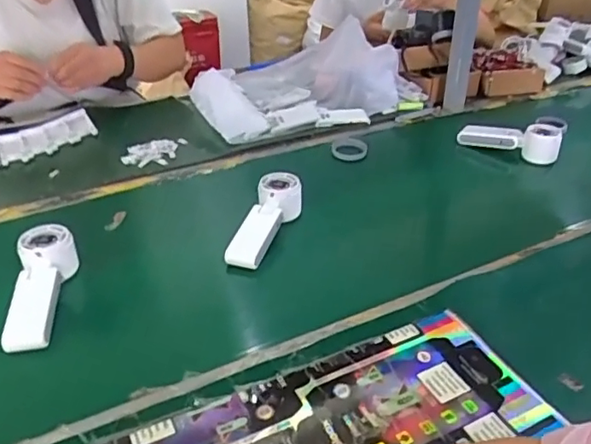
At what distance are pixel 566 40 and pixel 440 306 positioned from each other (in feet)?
3.065

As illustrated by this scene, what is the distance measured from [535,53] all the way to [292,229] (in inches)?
29.06

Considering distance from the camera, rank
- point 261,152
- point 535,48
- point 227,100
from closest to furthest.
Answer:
point 261,152, point 227,100, point 535,48

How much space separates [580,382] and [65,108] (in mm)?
1086

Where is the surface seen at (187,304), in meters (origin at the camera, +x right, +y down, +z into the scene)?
(-0.179, 0.136, 0.946)

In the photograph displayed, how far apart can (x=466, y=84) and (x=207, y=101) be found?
19.07 inches

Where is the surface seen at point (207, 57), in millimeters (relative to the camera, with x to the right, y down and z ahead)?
(-431, -810, 2811)

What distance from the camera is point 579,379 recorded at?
20.46 inches

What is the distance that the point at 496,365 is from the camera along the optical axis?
53.8cm

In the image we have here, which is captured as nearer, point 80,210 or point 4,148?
point 80,210

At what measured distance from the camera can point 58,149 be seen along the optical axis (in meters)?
0.971

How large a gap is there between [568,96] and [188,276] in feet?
2.884

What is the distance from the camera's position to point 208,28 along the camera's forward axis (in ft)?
8.972

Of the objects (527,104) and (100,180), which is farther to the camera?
(527,104)

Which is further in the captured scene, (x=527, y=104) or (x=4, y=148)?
(x=527, y=104)

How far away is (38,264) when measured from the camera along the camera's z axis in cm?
65.1

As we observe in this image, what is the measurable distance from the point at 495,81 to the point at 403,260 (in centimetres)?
40.1

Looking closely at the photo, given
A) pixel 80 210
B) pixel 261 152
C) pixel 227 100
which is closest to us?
pixel 80 210

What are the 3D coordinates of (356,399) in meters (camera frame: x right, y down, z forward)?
(0.056, 0.160, 0.510)

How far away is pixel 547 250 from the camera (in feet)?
2.241

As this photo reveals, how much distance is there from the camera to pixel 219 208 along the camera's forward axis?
34.22 inches

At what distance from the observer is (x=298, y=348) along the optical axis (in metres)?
0.565

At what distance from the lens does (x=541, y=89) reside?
1142mm
